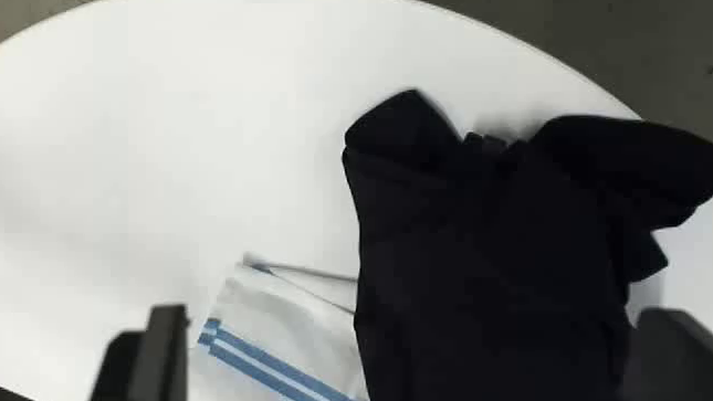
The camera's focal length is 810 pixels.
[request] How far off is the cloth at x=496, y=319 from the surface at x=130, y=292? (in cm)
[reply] 32.4 cm
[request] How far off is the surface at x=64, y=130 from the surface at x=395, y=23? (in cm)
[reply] 28.6 cm
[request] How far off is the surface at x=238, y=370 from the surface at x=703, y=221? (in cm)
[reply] 36.4 cm
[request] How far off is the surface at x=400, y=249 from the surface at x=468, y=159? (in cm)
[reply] 7.8 cm
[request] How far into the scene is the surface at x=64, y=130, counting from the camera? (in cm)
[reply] 66.3 cm
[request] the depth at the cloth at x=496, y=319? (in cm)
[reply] 56.4 cm
